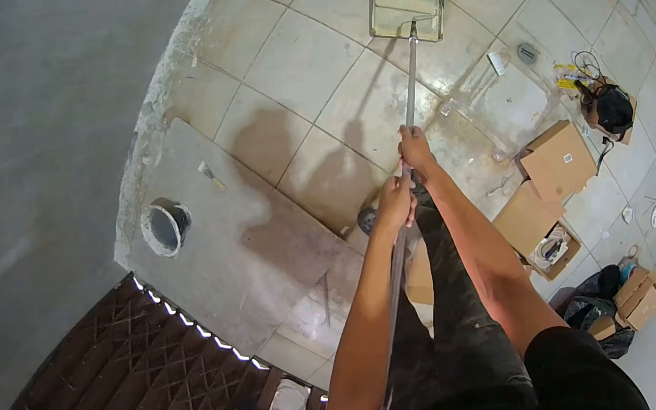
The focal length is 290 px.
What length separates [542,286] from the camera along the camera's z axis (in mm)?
1171

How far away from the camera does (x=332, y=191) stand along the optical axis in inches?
50.71

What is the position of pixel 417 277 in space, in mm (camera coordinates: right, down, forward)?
(437, 354, 1345)

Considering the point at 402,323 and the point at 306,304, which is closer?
the point at 402,323

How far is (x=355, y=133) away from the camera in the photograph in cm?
118.0

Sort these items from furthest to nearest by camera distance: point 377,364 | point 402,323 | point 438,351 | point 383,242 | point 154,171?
point 154,171, point 402,323, point 438,351, point 383,242, point 377,364

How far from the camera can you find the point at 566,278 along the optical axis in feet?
3.69

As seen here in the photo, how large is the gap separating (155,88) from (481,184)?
1.67 meters

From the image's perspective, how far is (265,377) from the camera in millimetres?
1646

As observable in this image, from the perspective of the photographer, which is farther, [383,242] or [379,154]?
[379,154]

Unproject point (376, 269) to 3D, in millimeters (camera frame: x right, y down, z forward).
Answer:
(70, 93, 411)

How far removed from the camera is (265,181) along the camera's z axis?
4.314 feet

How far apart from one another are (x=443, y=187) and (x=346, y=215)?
858 millimetres

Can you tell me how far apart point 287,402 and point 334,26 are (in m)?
2.01

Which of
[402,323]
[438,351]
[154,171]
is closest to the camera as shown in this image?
[438,351]

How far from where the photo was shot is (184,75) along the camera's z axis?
3.953ft

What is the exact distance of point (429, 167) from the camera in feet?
1.61

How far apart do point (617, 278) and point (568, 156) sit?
94.0 centimetres

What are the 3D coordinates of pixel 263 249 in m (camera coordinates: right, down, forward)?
(-0.335, 0.222, 1.459)

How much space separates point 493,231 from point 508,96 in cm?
91.5

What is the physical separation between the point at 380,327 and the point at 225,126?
1.18 meters

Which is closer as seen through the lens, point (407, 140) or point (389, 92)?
point (407, 140)

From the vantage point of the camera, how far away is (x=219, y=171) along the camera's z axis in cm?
134.1
